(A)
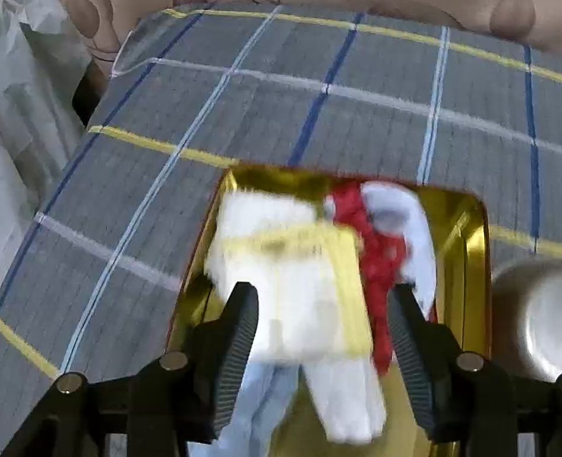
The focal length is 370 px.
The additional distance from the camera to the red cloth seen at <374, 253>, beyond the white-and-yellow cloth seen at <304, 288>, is 4 centimeters.
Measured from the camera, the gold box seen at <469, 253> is 21 centimeters away.
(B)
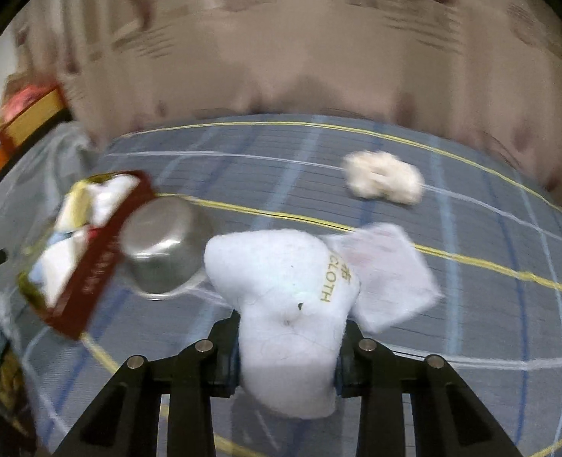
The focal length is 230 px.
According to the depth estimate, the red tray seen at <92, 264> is 19 centimeters from the camera.
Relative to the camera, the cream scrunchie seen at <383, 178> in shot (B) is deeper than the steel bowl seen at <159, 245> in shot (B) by 5 centimeters.
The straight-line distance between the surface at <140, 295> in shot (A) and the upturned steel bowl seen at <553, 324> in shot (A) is 28 centimeters.
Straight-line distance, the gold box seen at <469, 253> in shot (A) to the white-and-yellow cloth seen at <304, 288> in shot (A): 12 centimeters.
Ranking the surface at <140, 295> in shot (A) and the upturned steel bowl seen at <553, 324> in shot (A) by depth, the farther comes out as the surface at <140, 295> in shot (A).
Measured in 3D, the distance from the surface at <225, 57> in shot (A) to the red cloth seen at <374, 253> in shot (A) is 27 centimeters.
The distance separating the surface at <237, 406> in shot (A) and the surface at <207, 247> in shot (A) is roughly 10 centimeters.
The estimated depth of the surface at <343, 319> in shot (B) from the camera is 8 centimeters.
